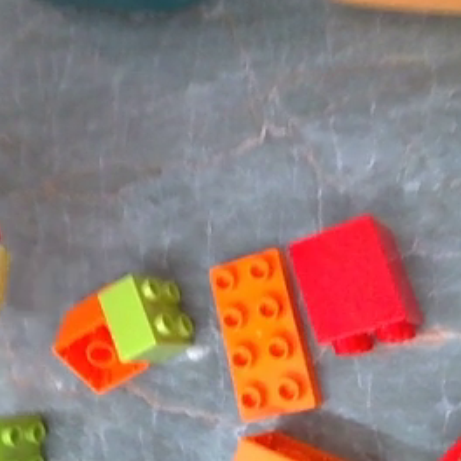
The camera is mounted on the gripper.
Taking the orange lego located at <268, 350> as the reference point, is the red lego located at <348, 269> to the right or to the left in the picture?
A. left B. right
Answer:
B
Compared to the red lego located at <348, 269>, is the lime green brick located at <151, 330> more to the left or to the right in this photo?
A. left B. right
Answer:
A
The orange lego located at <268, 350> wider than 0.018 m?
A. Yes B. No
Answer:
A
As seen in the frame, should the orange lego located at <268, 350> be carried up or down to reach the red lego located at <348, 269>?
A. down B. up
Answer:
B
